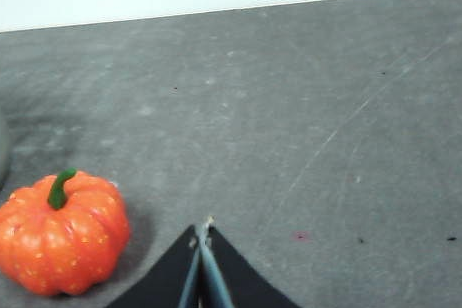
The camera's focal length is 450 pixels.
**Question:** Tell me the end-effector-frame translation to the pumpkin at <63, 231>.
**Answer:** You'd move 7.8 cm left, 6.4 cm down and 10.8 cm forward.

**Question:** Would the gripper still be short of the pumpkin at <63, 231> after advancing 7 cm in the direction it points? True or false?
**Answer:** true

